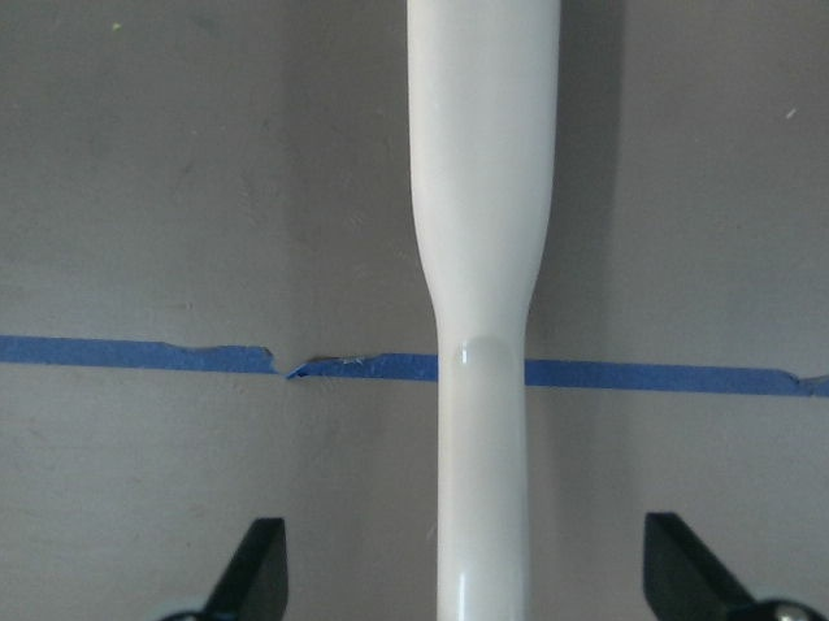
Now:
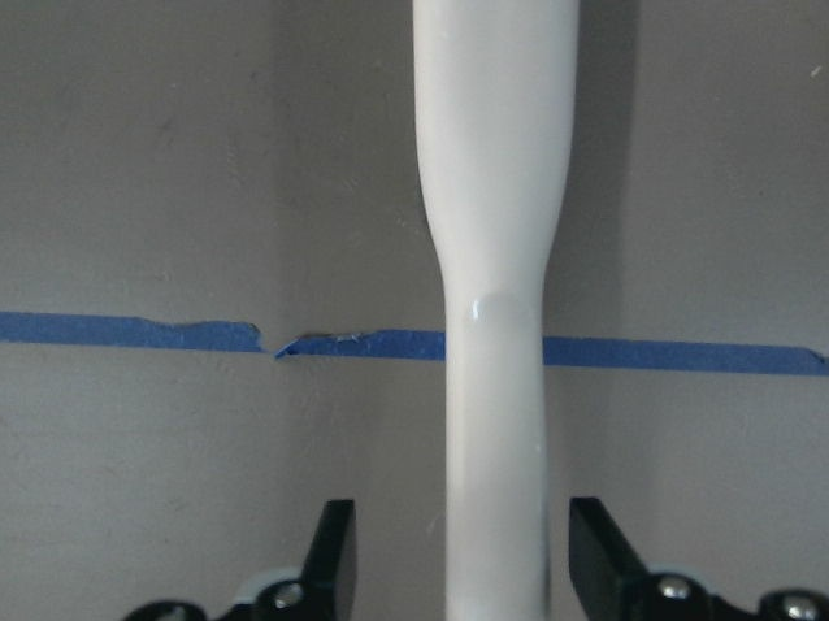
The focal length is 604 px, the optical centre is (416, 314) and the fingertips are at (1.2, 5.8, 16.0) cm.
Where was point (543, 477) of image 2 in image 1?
[525, 500]
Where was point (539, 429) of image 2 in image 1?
[521, 457]
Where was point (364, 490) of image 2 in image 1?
[367, 500]
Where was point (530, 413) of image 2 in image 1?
[512, 444]
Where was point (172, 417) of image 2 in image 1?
[193, 433]
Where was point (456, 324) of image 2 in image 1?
[447, 362]
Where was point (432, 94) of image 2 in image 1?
[426, 152]
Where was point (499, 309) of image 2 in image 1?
[485, 350]
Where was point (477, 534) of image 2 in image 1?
[468, 551]
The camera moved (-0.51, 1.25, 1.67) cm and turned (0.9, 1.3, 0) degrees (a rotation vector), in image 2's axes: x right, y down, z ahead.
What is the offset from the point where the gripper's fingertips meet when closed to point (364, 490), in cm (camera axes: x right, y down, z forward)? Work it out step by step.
Same point in image 1: (367, 500)
Lens distortion: small
Corrected for the turn = (367, 500) rotated by (-0.9, -1.3, 0) degrees = (353, 511)
Shift in y = 511 - 490 = 21 px
Pixels from centre = 511 - 314 = 197 px
Depth = (focal length * move down - pixels from centre * move ahead) / shift = (604 * 1.25 - 197 * 1.67) / 21 = (755 - 328.99) / 21 = 426.01 / 21 = 20.3 cm
Right of the camera = (x - centre x) * depth / focal length = (364 - 416) * 20.3 / 604 = -1.7 cm
Down from the camera = (y - centre y) * depth / focal length = (490 - 314) * 20.3 / 604 = 5.9 cm
From the fingertips = (right, down, depth) - fingertips = (-1.7, 5.9, 20.3) - (1.2, 5.8, 16.0) = (-2.9, 0.1, 4.3) cm
Between the fingers? no
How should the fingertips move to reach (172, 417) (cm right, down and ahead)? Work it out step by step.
Same point in image 1: (193, 433)
Lens distortion: small
Corrected for the turn = (193, 433) rotated by (-0.9, -1.3, 0) degrees = (177, 444)
Shift in y = 444 - 417 = 27 px
Pixels from centre = 444 - 314 = 130 px
Depth = (focal length * move down - pixels from centre * move ahead) / shift = (604 * 1.25 - 130 * 1.67) / 27 = (755 - 217.1) / 27 = 537.9 / 27 = 19.9 cm
Right of the camera = (x - centre x) * depth / focal length = (172 - 416) * 19.9 / 604 = -8.0 cm
Down from the camera = (y - centre y) * depth / focal length = (417 - 314) * 19.9 / 604 = 3.4 cm
From the fingertips = (right, down, depth) - fingertips = (-8.0, 3.4, 19.9) - (1.2, 5.8, 16.0) = (-9.2, -2.4, 3.9) cm
Between the fingers? no
